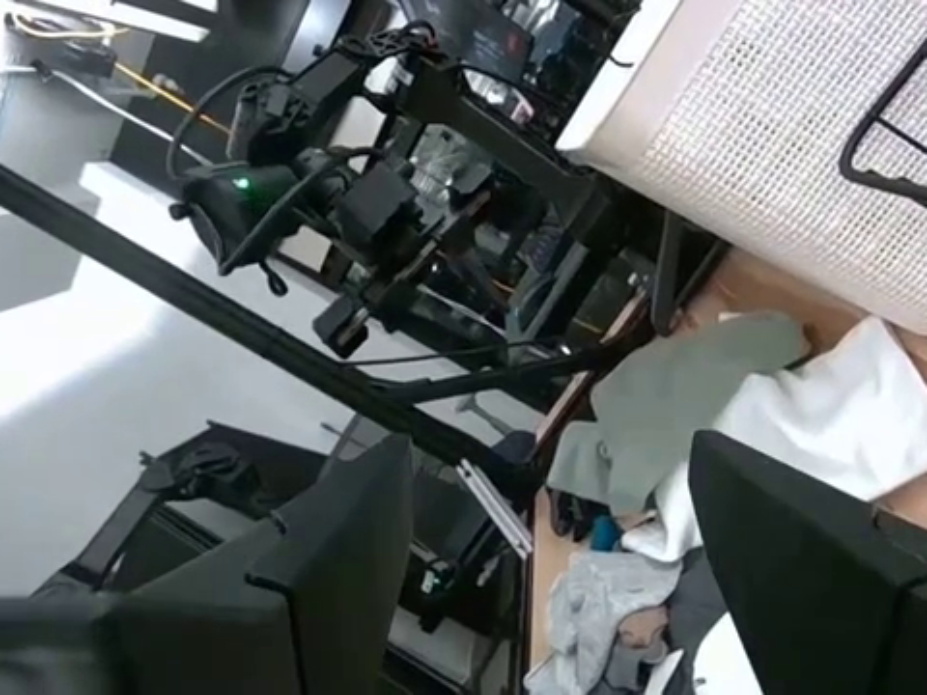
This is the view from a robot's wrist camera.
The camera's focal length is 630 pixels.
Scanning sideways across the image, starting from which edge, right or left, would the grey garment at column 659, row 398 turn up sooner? Right.
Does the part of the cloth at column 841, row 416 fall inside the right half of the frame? Yes.
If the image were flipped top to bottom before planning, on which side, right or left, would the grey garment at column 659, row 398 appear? Right.
